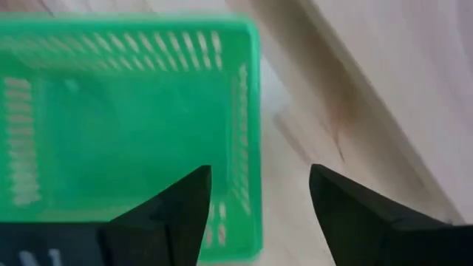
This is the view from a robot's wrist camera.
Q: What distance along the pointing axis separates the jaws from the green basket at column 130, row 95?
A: Still 68mm.
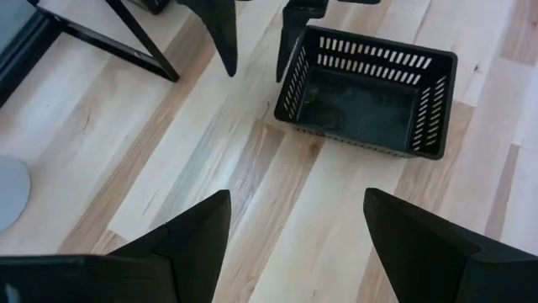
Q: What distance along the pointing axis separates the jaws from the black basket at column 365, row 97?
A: Still 227mm.
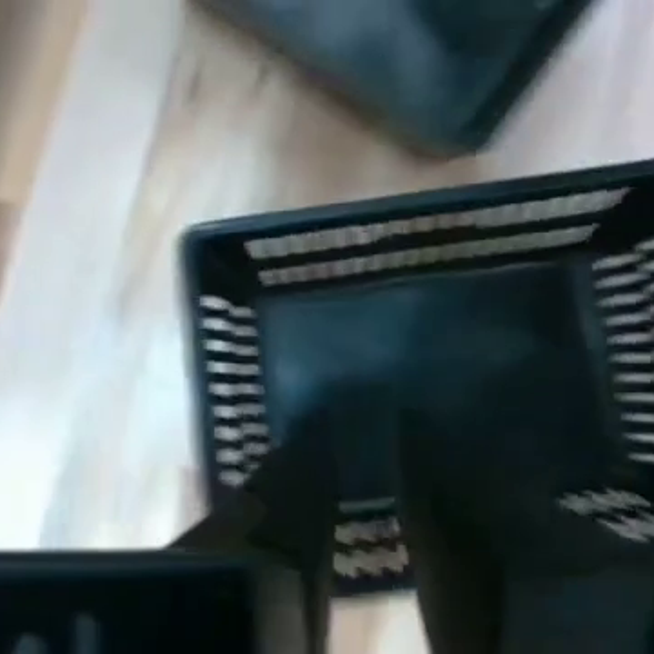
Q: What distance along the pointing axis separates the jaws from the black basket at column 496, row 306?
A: Still 114mm.
